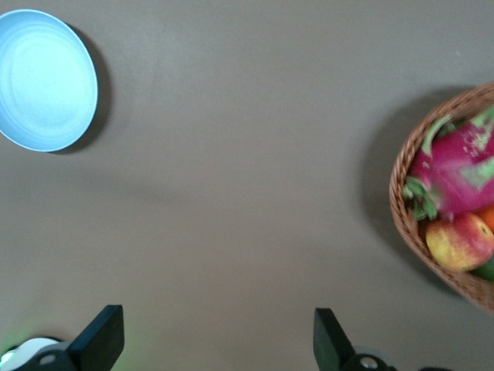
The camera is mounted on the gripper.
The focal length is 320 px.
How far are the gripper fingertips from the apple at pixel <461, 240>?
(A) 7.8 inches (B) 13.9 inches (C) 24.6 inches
B
